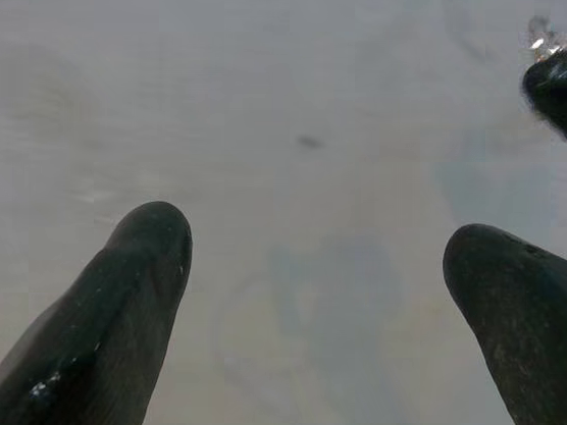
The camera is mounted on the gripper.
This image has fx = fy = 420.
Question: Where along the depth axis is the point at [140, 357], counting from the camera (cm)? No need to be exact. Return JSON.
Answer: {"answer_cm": 7}

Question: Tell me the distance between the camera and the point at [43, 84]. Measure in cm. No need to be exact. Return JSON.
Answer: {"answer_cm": 26}

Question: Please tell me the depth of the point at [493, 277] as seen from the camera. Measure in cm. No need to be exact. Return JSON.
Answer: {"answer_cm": 8}

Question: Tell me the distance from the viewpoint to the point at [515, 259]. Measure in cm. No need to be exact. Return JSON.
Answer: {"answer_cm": 8}

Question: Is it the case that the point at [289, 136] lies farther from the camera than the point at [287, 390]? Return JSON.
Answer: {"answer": false}

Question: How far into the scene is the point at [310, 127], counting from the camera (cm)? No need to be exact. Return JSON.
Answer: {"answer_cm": 30}

